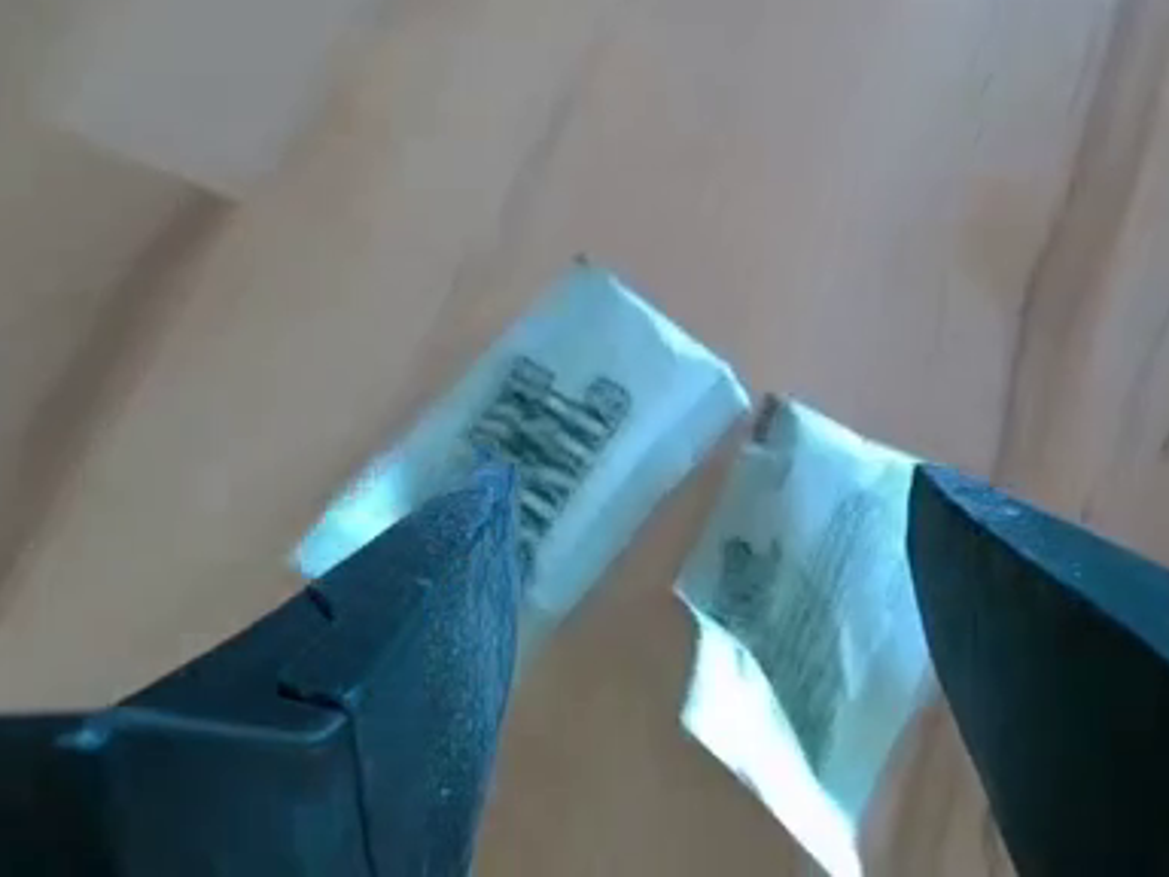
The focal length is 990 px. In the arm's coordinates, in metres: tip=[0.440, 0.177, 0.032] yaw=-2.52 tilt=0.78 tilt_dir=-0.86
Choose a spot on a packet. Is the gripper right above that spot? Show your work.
Packet: at (811, 689)
Spot straight below the gripper: (730, 559)
Error right in the image: about 0.010 m
Error up in the image: about -0.017 m
Image right, in the arm's axes = (cos(yaw), sin(yaw)) = (cos(-2.52), sin(-2.52)) = (-0.813, -0.582)
Image up, in the arm's axes = (-sin(yaw), cos(yaw)) = (0.582, -0.813)
Move = error right * image right + error up * image up = 0.010 * (-0.813, -0.582) + (-0.017) * (0.582, -0.813) = (-0.018, 0.008) m
Target = tip + move = (0.440, 0.177) + (-0.018, 0.008) = (0.422, 0.185) m
Length of the move = sqrt((-0.018)^2 + 0.008^2) = 0.01970 m
Lined up (within 0.02 m)? 0.01970 < 0.02, so yes
